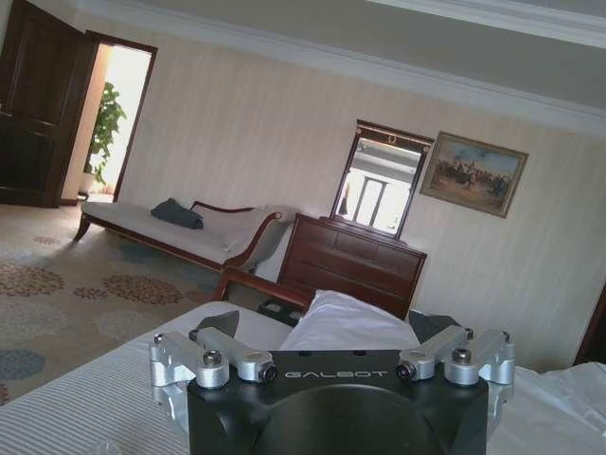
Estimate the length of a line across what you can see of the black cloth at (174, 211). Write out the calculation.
Real span ≈ 46.4 cm
Opposite edges: (158, 205), (203, 222)
Span in pixels = √((203 − 158)² + (222 − 205)²) = 48 px
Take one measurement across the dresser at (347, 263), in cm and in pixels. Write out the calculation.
Real span ≈ 113.7 cm
Opposite edges: (288, 247), (416, 283)
Span in pixels = √((416 − 288)² + (283 − 247)²) = 133 px
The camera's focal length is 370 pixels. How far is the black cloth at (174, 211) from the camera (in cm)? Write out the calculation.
Distance from the camera = focal length × real span ÷ span in pixels = 370 × 46.4 ÷ 48 = 357.7 cm
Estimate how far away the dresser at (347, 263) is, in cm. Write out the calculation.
Distance from the camera = focal length × real span ÷ span in pixels = 370 × 113.7 ÷ 133 = 316.3 cm
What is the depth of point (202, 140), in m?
3.910
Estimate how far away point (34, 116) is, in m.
3.811
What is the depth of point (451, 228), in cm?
348.3
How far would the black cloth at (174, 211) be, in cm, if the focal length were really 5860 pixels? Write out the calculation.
Distance from the camera = focal length × real span ÷ span in pixels = 5860 × 46.4 ÷ 48 = 5664.7 cm
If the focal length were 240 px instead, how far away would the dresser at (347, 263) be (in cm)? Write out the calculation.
Distance from the camera = focal length × real span ÷ span in pixels = 240 × 113.7 ÷ 133 = 205.2 cm
